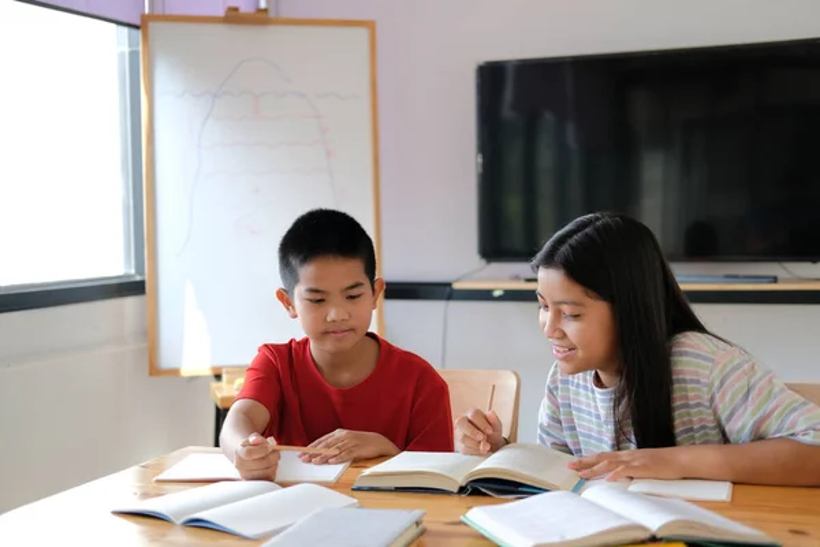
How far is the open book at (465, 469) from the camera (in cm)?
130.0
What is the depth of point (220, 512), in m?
1.196
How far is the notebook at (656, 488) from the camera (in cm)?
126.2
